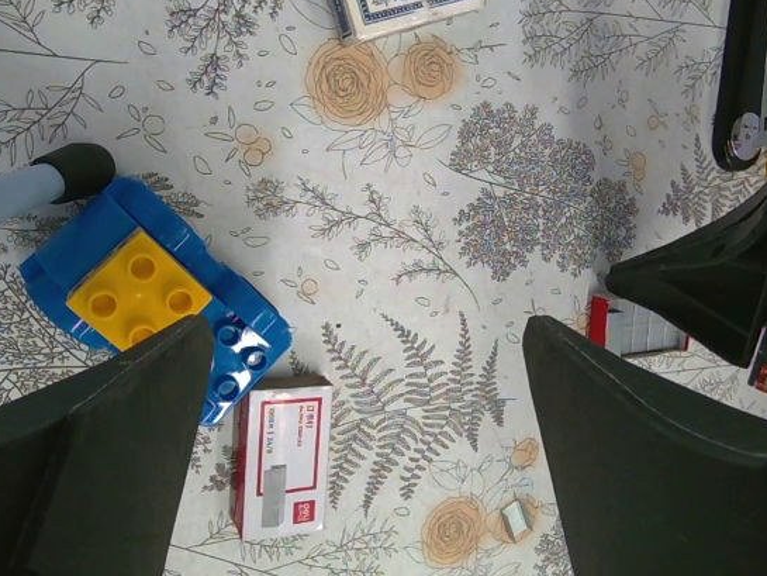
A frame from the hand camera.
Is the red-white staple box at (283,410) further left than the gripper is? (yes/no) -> yes
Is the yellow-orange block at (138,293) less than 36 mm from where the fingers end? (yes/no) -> no
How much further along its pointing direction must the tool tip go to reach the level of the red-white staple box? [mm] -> 30
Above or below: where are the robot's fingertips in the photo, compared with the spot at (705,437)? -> above
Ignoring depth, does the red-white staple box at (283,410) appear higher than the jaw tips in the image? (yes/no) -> no
